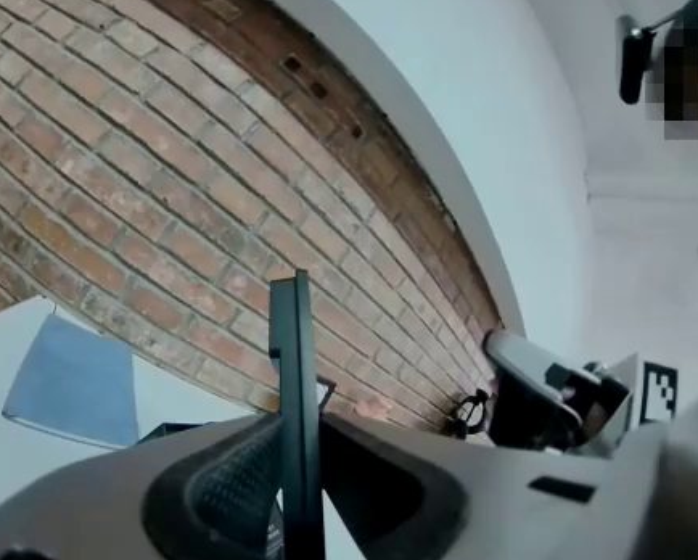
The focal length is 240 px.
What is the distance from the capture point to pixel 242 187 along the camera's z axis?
0.385 m

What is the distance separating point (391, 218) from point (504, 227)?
1.064 feet

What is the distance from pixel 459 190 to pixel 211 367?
2.178 feet

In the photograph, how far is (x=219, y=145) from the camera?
349 mm

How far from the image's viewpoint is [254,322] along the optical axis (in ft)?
1.425

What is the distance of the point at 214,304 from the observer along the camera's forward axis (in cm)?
38.6

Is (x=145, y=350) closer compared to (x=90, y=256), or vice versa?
(x=90, y=256)

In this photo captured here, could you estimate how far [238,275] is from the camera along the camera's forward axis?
1.328 feet

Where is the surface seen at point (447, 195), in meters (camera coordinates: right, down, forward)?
(0.250, -0.208, 0.592)

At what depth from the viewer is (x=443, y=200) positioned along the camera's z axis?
2.028 ft

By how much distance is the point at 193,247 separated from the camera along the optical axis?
1.156ft

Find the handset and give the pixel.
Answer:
[293, 361]

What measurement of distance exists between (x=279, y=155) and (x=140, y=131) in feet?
0.815

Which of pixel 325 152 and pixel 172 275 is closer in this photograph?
pixel 172 275

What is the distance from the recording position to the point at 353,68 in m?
0.406

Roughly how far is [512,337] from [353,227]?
39.0 cm

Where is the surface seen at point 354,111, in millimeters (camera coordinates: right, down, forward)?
(26, -370, 484)

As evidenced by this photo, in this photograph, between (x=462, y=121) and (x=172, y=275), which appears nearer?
(x=172, y=275)
